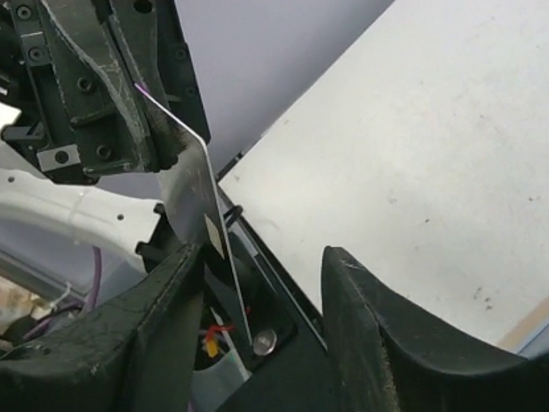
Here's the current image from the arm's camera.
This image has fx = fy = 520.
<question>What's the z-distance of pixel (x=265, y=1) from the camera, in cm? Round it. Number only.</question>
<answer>77</answer>
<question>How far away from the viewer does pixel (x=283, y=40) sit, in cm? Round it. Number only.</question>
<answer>81</answer>
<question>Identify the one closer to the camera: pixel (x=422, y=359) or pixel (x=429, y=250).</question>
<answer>pixel (x=422, y=359)</answer>
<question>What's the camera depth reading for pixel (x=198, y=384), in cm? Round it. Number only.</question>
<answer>59</answer>
